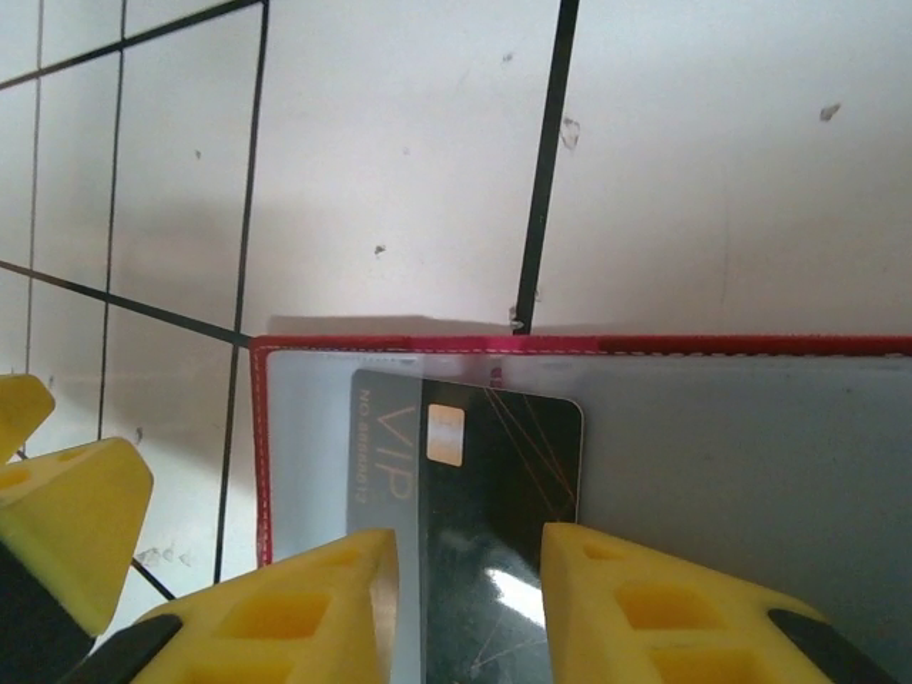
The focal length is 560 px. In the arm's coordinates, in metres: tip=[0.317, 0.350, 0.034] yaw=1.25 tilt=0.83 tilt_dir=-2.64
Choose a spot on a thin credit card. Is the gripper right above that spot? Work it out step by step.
Thin credit card: at (460, 466)
Spot straight below the gripper: (519, 534)
Offset right in the picture ≈ -0.013 m
Offset up in the picture ≈ 0.011 m
Picture right, in the arm's axes = (cos(yaw), sin(yaw)) = (cos(1.25), sin(1.25)) = (0.315, 0.949)
Picture up, in the arm's axes = (-sin(yaw), cos(yaw)) = (-0.949, 0.315)
Move = offset right × picture right + offset up × picture up = -0.013 × (0.315, 0.949) + 0.011 × (-0.949, 0.315) = (-0.015, -0.009) m
New position = tip + move = (0.317, 0.350) + (-0.015, -0.009) = (0.302, 0.341) m
Length of the move = √((-0.015)² + (-0.009)²) = 0.017 m
Lined up (within 0.02 m)? 0.017 < 0.02, so yes
